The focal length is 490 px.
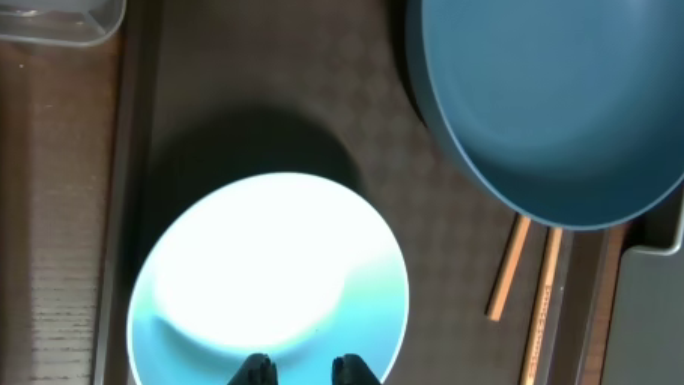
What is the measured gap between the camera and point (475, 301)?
0.305m

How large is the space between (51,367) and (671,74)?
1.195ft

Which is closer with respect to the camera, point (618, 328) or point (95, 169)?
point (95, 169)

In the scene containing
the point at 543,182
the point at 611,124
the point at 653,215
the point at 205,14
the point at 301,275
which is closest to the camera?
the point at 205,14

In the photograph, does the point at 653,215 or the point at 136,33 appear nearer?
the point at 136,33

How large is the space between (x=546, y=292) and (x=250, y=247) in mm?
200

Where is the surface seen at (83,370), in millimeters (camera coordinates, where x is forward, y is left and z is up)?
(207, 116, -80)

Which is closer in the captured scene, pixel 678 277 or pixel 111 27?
pixel 111 27

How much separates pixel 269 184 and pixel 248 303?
6.3 cm

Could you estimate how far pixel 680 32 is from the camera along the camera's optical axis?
0.987 ft

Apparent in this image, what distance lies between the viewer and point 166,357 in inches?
8.09

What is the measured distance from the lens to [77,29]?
19.1 centimetres

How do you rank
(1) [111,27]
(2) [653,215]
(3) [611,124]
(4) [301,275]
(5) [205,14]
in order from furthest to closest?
(2) [653,215], (3) [611,124], (4) [301,275], (5) [205,14], (1) [111,27]

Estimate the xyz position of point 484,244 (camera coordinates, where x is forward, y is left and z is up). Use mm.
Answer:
(304, -86, -32)

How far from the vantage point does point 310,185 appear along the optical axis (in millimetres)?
214

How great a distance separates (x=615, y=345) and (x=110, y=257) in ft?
1.124

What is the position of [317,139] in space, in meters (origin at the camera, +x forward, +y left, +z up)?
(0.248, 0.013, 0.027)

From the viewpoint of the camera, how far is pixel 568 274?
13.18 inches

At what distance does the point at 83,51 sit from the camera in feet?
0.640

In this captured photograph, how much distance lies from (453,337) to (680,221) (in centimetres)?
16.5

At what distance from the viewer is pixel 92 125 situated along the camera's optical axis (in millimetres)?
200

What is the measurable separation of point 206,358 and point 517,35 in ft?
0.800

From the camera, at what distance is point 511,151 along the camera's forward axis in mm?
291
